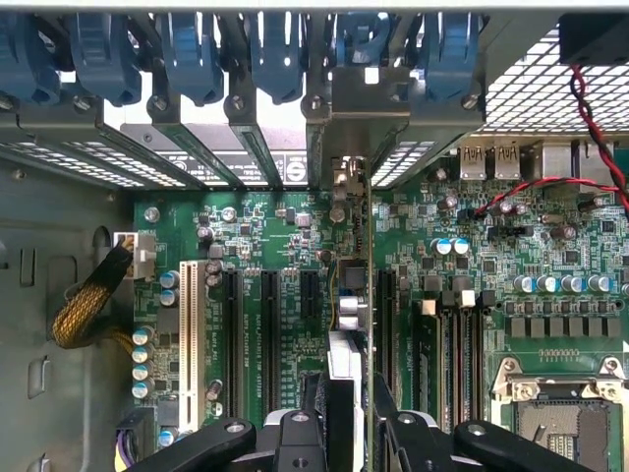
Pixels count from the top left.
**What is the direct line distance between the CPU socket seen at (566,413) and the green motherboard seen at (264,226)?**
0.193 m

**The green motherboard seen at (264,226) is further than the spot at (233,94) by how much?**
0.111 m

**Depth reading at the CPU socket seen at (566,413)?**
0.207 m

